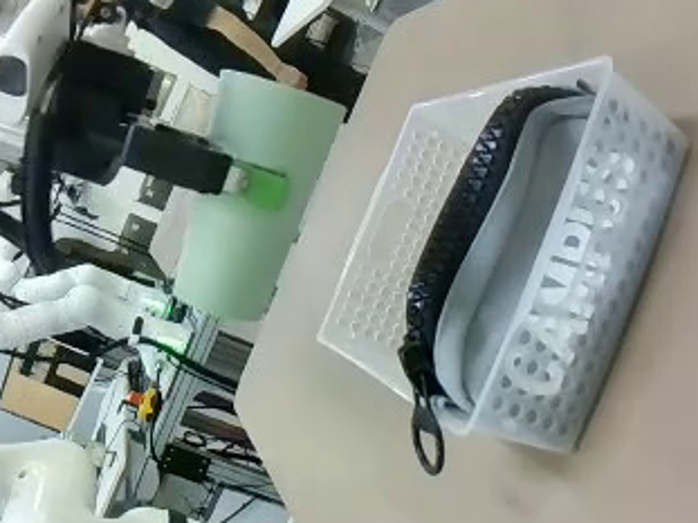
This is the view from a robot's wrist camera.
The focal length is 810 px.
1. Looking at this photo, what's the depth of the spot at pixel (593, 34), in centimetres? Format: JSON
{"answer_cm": 54.8}
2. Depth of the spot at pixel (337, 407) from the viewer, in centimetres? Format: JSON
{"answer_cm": 75.5}
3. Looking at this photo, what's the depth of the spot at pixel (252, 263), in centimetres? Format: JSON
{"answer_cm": 53.4}
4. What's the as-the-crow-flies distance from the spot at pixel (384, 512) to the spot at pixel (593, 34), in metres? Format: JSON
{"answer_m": 0.381}
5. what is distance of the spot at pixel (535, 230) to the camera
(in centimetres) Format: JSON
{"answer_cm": 43.8}
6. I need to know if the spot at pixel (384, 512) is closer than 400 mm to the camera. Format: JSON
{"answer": false}
